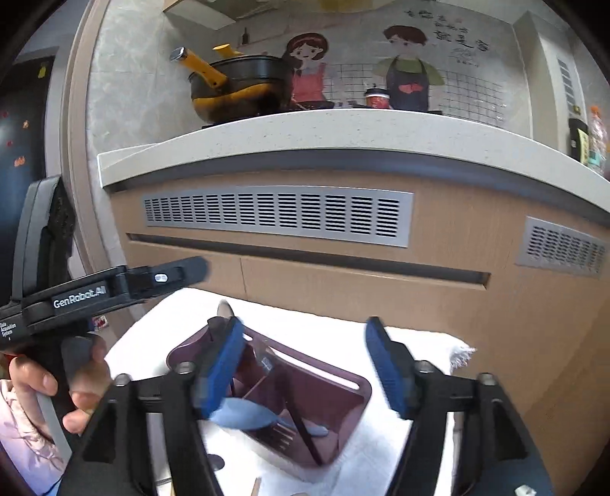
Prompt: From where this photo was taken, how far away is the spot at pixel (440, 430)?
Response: About 4.6 cm.

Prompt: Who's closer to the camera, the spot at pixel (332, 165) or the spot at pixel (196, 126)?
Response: The spot at pixel (332, 165).

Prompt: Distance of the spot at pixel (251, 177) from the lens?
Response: About 35.5 cm.

